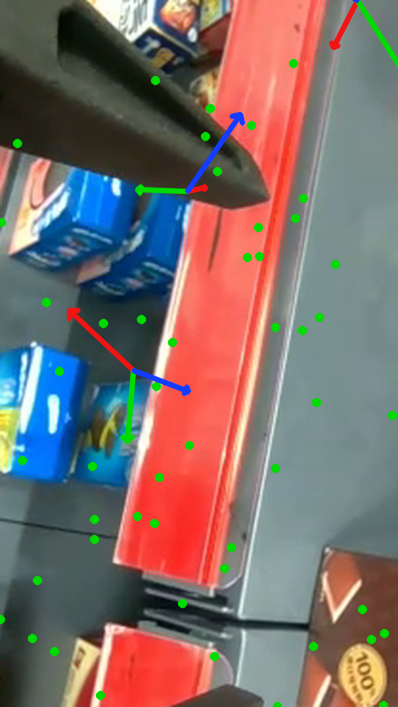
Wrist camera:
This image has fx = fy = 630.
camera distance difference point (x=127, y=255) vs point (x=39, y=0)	48.1 centimeters
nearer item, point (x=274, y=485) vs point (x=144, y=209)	point (x=274, y=485)
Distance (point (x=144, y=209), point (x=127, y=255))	4.2 centimeters
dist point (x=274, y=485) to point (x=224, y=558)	3.2 centimeters
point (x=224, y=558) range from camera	20.6 centimeters
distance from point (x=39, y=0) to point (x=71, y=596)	61.1 centimeters
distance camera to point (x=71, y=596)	60.6 centimeters
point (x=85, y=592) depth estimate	61.4 centimeters
